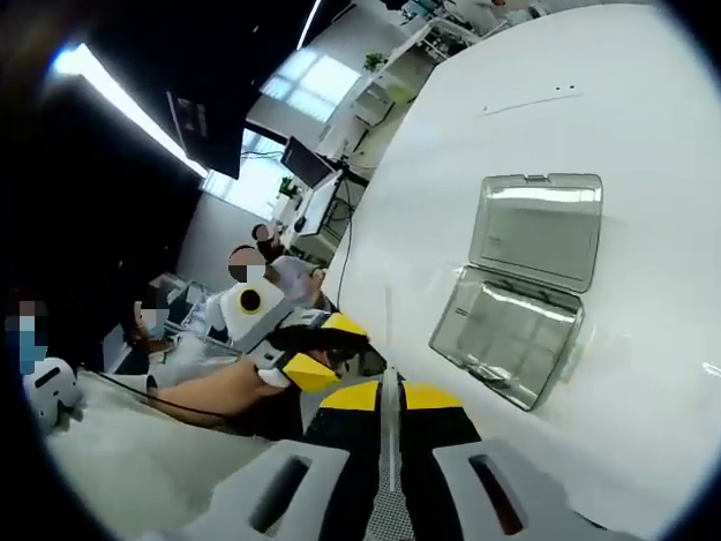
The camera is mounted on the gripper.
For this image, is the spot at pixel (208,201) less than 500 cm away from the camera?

Yes.

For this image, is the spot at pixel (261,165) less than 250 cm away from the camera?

No.

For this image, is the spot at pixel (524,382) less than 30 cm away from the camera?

Yes.

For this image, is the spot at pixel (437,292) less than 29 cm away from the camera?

No.

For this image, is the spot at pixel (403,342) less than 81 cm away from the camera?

Yes.

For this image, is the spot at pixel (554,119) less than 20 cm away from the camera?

No.

